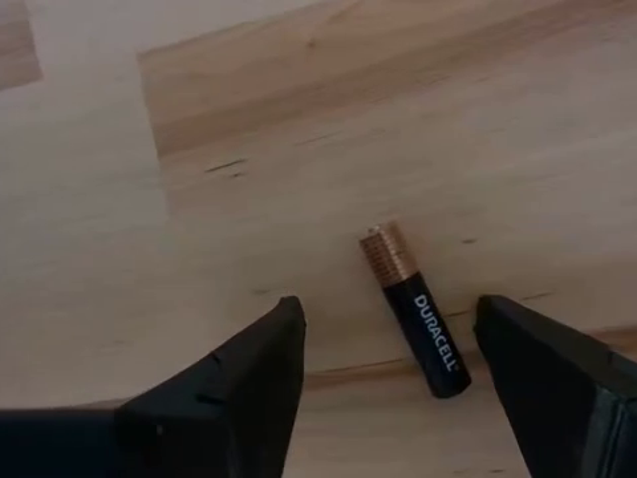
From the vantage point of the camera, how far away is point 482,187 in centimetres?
9.9

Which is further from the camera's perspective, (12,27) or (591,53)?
(12,27)

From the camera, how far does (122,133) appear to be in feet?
0.385

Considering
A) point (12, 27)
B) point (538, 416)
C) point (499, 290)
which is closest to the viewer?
point (538, 416)

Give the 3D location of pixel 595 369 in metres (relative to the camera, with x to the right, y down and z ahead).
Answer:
(0.043, 0.020, 0.063)

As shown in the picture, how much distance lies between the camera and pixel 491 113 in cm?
9.7

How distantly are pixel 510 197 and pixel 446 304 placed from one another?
0.030 metres

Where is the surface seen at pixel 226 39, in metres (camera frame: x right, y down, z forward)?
(-0.023, -0.050, 0.109)

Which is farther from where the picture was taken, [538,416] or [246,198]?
[246,198]

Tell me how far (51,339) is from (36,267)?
0.068 feet

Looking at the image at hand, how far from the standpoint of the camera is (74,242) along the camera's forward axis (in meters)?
0.123

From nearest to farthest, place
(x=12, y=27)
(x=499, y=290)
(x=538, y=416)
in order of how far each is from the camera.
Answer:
(x=538, y=416) → (x=499, y=290) → (x=12, y=27)

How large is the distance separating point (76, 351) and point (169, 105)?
74 millimetres

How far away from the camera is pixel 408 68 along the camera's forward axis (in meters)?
0.100

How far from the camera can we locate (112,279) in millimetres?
121

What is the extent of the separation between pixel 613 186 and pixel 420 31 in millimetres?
57

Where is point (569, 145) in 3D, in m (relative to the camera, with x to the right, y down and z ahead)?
(0.058, -0.021, 0.094)

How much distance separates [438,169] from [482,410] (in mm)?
60

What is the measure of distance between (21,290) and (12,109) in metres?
0.050

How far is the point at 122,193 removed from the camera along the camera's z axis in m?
0.119

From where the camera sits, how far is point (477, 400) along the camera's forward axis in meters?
0.103

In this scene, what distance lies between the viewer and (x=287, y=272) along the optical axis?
11.1 centimetres

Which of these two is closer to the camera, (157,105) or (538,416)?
(538,416)
